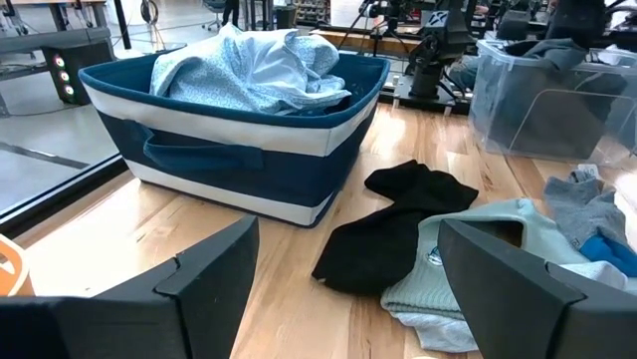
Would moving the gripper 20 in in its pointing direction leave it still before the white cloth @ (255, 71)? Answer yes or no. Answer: No
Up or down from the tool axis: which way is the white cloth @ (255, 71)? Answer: up
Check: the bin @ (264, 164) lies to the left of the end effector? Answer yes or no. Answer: Yes
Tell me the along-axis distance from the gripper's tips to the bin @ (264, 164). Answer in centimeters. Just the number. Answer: 17.8
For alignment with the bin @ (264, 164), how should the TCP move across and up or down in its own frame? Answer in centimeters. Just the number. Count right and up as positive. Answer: (-6.1, -2.7)
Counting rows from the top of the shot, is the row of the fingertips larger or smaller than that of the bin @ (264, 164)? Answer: Larger
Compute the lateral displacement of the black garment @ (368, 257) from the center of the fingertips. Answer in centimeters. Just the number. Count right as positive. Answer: 3.1
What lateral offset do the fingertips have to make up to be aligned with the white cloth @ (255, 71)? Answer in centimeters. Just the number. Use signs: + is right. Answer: -8.4
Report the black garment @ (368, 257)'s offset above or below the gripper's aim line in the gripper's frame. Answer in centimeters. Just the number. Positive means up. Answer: -10.4
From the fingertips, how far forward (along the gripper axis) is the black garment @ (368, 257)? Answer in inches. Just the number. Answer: 5.8
